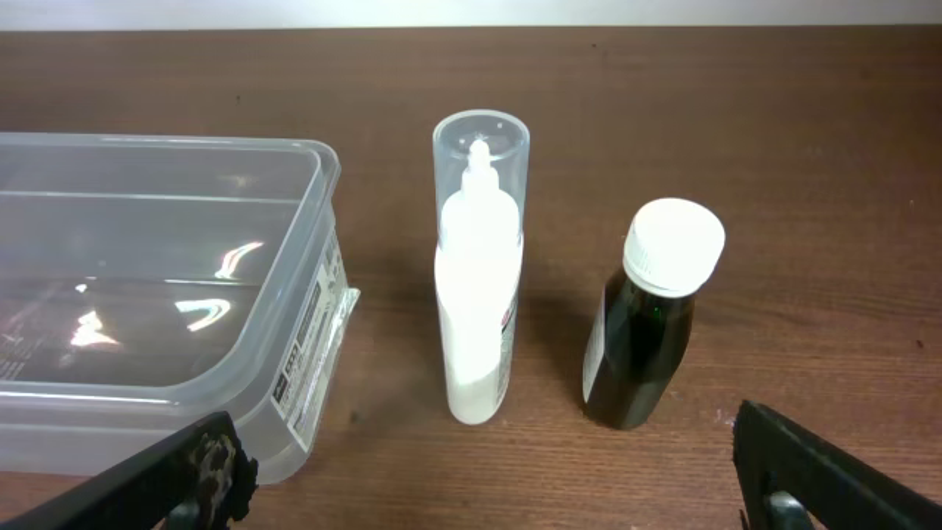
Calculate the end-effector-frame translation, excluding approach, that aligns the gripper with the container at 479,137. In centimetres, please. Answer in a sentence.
You point straight at the container at 479,137 after moving 0.3 centimetres right and 4.5 centimetres up.
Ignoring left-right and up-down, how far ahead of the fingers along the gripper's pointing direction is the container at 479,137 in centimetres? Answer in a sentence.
In the pointing direction, the distance still to close between the jaws and the container at 479,137 is 8.0 centimetres.
